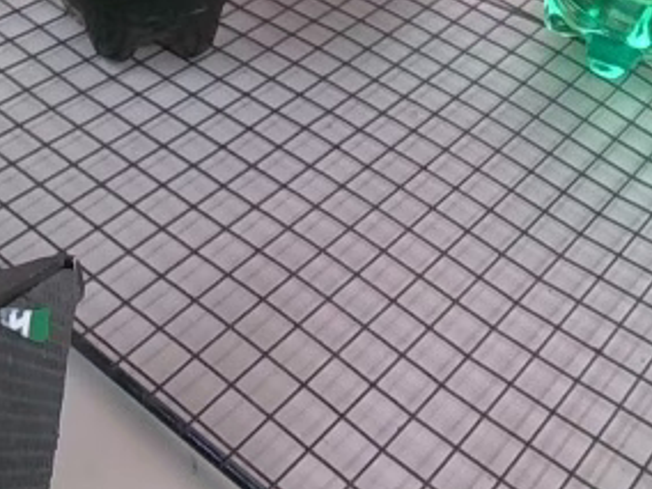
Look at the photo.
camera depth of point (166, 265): 0.25 metres
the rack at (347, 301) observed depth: 0.26 metres
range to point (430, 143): 0.30 metres
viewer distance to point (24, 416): 0.08 metres
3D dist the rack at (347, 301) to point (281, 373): 0.03 metres
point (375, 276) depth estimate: 0.26 metres
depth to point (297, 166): 0.29 metres
